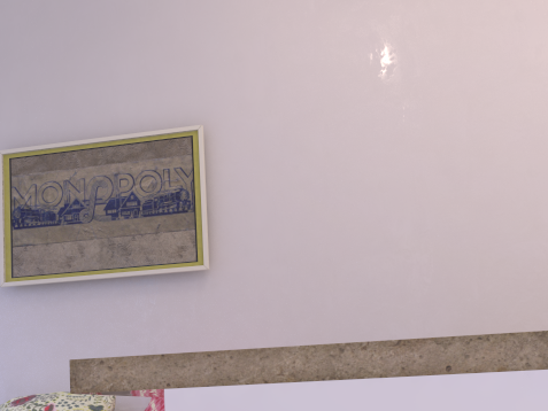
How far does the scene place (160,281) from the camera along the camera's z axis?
14.4 ft

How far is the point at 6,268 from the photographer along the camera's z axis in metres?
4.48

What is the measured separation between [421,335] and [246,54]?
1427 millimetres

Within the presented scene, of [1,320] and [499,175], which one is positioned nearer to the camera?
[499,175]

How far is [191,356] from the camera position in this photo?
1.29m

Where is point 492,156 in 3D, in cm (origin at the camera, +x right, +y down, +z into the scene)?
(87, -19, 418)

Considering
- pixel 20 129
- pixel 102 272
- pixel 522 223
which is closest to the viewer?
pixel 522 223

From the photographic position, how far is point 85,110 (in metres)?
4.62

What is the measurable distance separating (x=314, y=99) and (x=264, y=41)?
13.7 inches

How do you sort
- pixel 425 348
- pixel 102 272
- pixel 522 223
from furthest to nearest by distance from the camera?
pixel 102 272 → pixel 522 223 → pixel 425 348

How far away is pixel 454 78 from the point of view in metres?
4.28

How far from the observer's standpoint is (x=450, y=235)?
13.6ft

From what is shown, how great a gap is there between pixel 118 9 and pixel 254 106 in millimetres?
805

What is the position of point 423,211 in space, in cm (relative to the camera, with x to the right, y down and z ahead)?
(60, 3, 420)

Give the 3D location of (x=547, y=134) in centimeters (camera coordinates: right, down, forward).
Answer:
(107, -27, 416)

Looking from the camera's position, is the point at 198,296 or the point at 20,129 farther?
the point at 20,129

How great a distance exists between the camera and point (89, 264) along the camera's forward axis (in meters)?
4.40

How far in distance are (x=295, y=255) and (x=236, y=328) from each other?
398 mm

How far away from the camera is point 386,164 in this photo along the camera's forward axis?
4.27 m

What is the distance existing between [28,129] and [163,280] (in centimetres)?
98

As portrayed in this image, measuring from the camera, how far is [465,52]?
14.1 feet

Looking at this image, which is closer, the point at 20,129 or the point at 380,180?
the point at 380,180

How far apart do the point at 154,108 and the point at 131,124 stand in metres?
0.13
